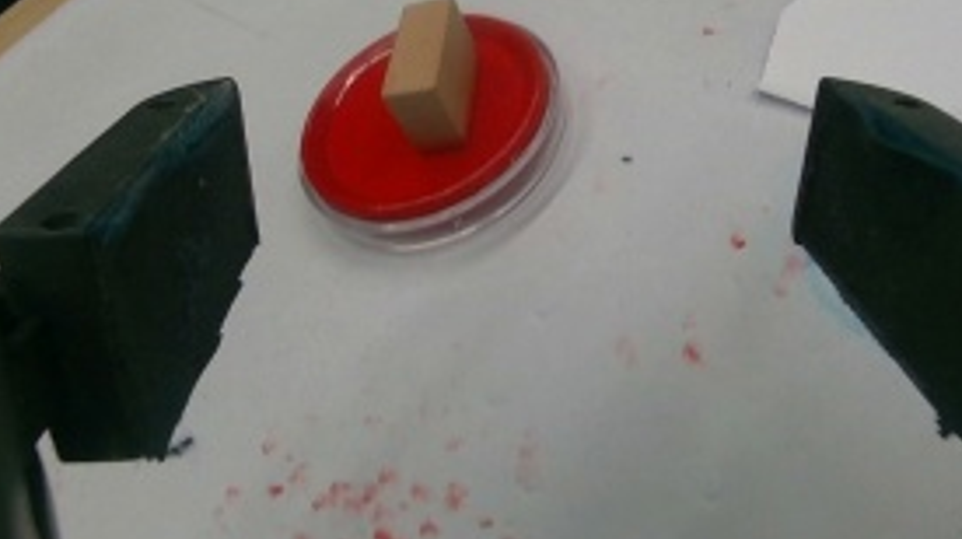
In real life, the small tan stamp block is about four centimetres long.
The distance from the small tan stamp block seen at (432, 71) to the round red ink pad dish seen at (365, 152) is four centimetres.
